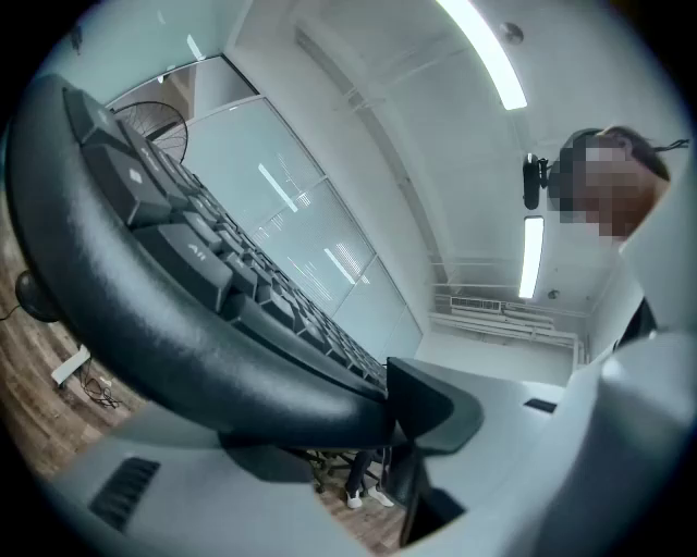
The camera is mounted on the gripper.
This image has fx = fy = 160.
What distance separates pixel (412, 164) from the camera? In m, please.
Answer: Pixel (412, 164) sits about 1.84 meters away.
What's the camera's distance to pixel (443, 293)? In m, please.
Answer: The camera is 3.36 meters from pixel (443, 293).
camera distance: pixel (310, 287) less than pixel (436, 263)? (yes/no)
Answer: yes
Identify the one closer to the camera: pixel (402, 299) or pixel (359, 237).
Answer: Pixel (359, 237) is nearer the lens.
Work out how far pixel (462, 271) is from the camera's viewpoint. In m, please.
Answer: Its depth is about 2.81 meters.
